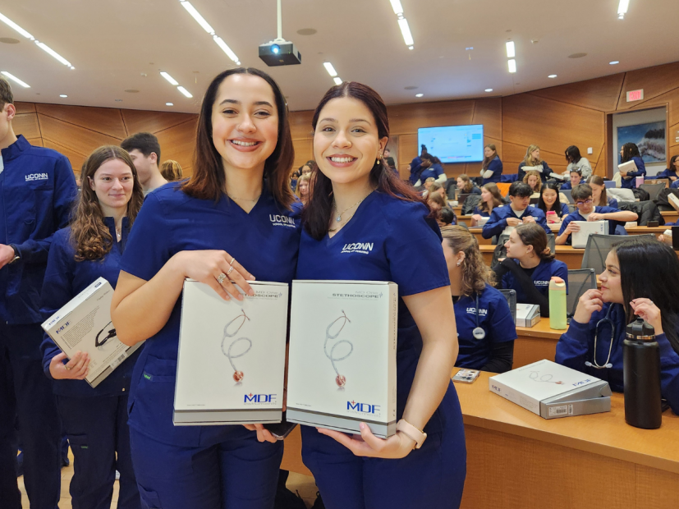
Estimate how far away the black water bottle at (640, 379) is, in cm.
138.9
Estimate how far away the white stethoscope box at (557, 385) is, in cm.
154.7
